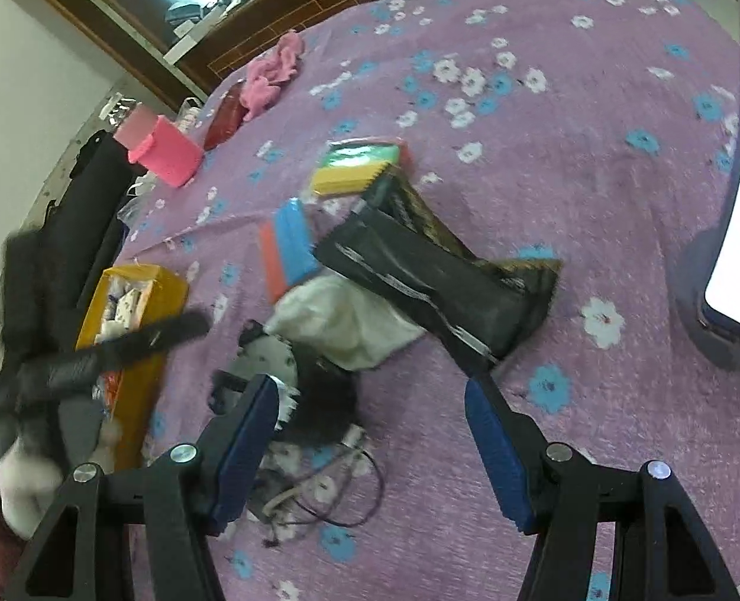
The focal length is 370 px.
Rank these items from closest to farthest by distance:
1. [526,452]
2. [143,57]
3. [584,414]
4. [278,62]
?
[526,452], [584,414], [278,62], [143,57]

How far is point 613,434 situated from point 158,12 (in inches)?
68.20

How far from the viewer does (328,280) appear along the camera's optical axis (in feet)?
0.619

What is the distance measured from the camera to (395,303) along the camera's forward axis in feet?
0.619

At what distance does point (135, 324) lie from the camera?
1.121 ft

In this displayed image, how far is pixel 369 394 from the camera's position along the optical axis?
20.0cm

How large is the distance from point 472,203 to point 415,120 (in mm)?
110

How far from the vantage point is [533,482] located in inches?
2.64

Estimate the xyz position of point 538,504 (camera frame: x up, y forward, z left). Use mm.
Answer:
(-43, 62, -35)

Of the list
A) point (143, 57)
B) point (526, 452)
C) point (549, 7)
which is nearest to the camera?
point (526, 452)

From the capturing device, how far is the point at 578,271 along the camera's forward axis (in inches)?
6.52

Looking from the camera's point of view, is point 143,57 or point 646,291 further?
point 143,57

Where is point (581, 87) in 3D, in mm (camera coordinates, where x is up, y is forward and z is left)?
(156, 202, -157)

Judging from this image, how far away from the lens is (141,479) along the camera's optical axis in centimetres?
6.5

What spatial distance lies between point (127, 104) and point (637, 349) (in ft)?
1.970

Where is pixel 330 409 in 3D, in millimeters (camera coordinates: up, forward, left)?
(-55, 180, 20)

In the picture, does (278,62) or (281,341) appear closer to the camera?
(281,341)

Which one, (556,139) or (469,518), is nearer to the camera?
(469,518)

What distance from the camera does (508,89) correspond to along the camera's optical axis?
0.236m

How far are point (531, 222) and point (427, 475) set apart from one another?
0.148 meters

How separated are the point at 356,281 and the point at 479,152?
12.8 cm

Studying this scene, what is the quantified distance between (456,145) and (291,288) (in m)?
0.155

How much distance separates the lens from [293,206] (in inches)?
10.76
